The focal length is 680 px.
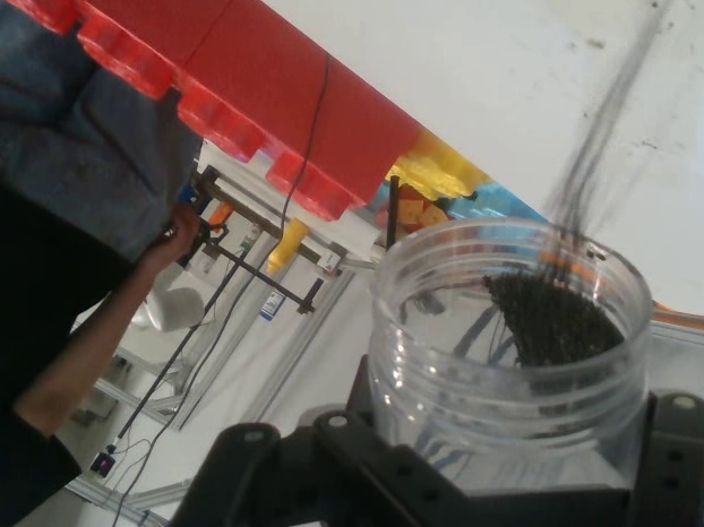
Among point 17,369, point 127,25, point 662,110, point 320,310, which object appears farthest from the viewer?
point 320,310

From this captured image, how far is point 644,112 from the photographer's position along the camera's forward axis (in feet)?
1.438

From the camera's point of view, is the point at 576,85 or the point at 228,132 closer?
the point at 576,85

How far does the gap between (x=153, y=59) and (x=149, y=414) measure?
3.568 meters

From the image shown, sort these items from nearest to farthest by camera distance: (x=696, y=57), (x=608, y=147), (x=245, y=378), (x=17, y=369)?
(x=696, y=57), (x=608, y=147), (x=17, y=369), (x=245, y=378)

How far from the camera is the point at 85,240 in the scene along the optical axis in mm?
1011

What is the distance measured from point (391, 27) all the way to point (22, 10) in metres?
0.695

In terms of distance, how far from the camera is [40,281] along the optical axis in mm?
968

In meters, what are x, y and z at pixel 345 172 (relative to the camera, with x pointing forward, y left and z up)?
(0.907, 0.008, 0.121)

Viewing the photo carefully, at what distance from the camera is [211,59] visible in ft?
2.856

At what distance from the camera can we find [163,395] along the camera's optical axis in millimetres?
4425

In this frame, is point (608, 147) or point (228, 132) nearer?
point (608, 147)

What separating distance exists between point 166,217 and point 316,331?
1726 millimetres

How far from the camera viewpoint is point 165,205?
1.066m

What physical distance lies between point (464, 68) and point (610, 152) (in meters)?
0.126

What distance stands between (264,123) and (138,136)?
24.1 cm

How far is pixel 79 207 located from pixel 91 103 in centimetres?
15.7

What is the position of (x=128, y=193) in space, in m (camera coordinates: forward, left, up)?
(1.016, 0.329, 0.103)

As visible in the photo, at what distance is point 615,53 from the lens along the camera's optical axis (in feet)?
1.316

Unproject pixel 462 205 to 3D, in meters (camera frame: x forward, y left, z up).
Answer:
(1.113, -0.179, 0.095)

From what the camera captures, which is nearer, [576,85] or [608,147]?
[576,85]

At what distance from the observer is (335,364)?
8.101ft

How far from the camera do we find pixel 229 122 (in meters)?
0.892
